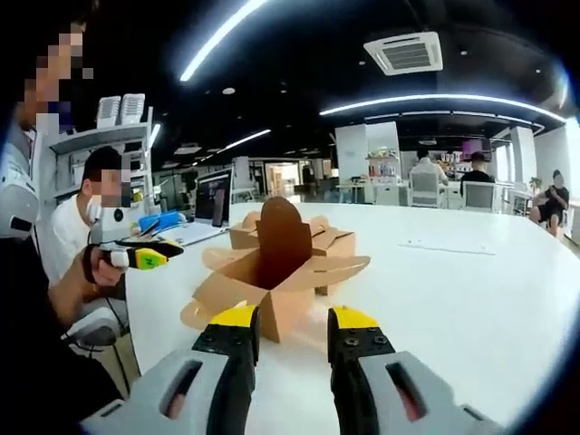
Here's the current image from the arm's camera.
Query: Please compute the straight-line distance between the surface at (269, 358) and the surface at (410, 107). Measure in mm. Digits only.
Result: 4954
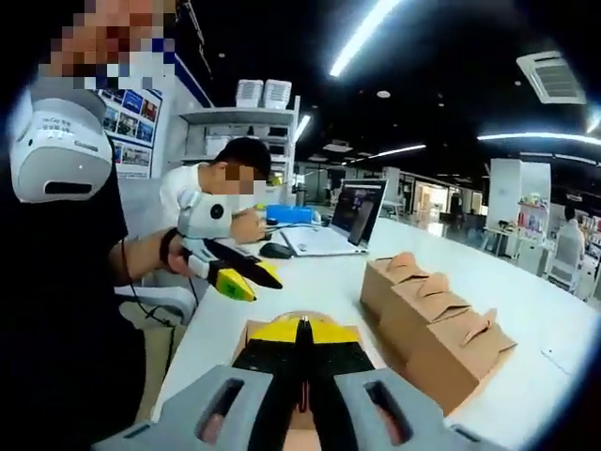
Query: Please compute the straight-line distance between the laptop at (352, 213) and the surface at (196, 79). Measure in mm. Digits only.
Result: 3081
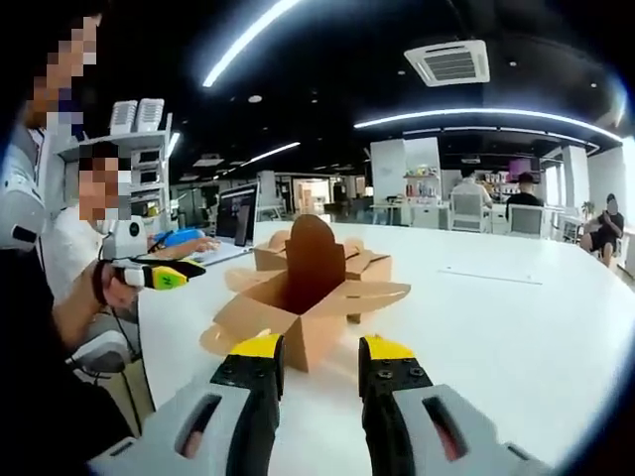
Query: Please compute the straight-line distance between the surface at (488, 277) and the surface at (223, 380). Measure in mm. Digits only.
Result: 529
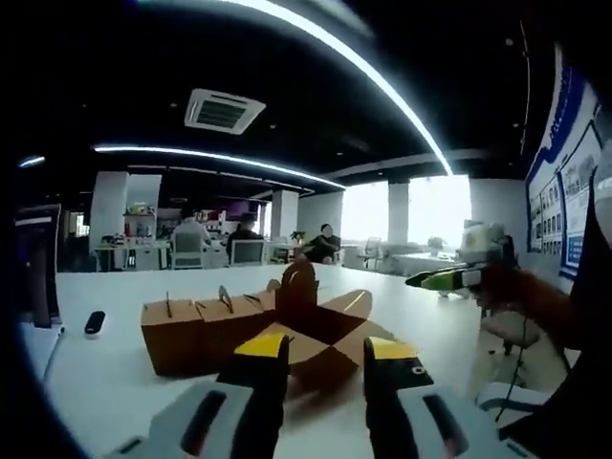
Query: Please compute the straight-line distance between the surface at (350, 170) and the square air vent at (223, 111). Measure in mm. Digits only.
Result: 3175
